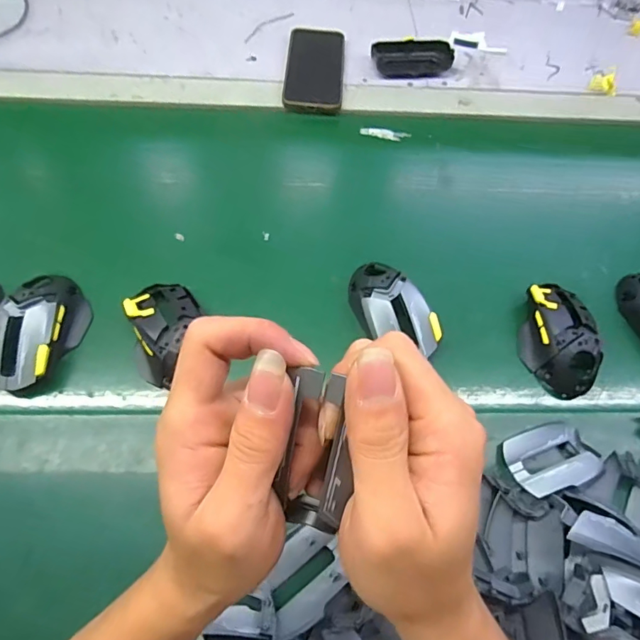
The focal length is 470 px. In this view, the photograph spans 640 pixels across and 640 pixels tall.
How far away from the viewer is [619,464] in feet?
1.342

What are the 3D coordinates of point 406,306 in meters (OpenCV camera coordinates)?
(0.083, -0.013, 0.453)

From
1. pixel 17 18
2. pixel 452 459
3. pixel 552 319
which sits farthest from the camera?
pixel 17 18

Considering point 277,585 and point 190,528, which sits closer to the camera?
point 190,528

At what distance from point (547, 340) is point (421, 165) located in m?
0.272

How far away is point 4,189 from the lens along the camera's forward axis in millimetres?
710

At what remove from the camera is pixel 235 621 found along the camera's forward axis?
13.42 inches

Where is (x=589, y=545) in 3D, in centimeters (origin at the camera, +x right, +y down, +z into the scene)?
(20.1, 16.9, 35.4)

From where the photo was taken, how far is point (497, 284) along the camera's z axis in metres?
0.522

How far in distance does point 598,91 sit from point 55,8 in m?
0.770

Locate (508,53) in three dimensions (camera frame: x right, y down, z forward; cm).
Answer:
(27.3, -38.5, 68.7)

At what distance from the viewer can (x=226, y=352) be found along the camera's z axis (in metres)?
0.181

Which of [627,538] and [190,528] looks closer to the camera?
[190,528]

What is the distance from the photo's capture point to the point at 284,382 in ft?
0.577

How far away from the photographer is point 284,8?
27.97 inches

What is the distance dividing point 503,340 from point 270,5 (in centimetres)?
60.2

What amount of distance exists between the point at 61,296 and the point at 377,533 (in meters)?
0.397

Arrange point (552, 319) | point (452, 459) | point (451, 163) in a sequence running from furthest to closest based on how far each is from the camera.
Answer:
point (451, 163) > point (552, 319) > point (452, 459)

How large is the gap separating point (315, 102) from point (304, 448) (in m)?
0.532

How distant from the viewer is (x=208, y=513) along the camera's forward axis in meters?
0.171

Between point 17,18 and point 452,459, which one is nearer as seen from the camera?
point 452,459

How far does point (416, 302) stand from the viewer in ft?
1.492

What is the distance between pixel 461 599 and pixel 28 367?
390 mm
